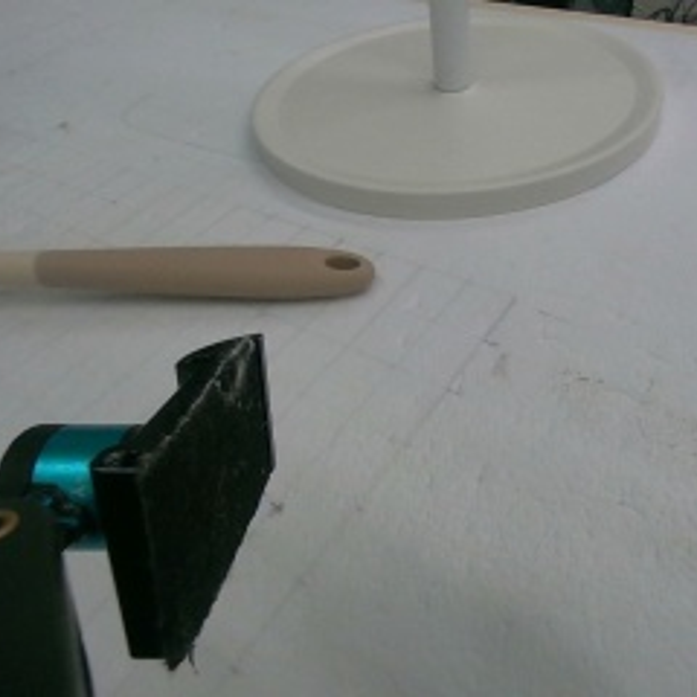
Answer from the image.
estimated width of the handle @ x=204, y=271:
1.7 cm.
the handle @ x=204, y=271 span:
12.6 cm.
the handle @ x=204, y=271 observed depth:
22.6 cm.
